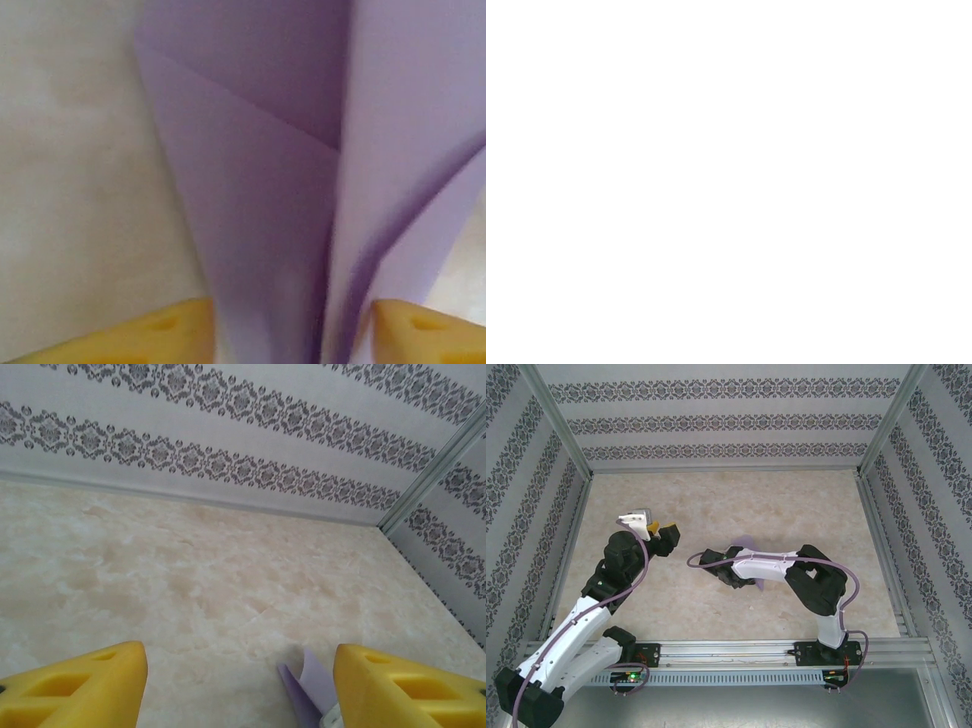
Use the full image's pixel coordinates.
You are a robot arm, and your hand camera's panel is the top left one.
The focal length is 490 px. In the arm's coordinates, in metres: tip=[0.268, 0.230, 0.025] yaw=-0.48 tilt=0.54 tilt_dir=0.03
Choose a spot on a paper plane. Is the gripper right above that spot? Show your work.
Paper plane: pixel (354, 86)
Where the gripper would land: (264, 292)
Gap right in the image ≈ 0.025 m
Gap up in the image ≈ 0.043 m
Image right, in the arm's axes = (cos(yaw), sin(yaw)) = (cos(-0.48), sin(-0.48)) = (0.887, -0.462)
Image up, in the arm's axes = (-sin(yaw), cos(yaw)) = (0.462, 0.887)
Move = gap right · image right + gap up · image up = 0.025 · (0.887, -0.462) + 0.043 · (0.462, 0.887) = (0.042, 0.027) m
New position = tip + move = (0.268, 0.230) + (0.042, 0.027) = (0.310, 0.257) m
Length of the move = √(0.042² + 0.027²) = 0.050 m
Lined up (within 0.02 m)? 0.050 ≥ 0.02, so no
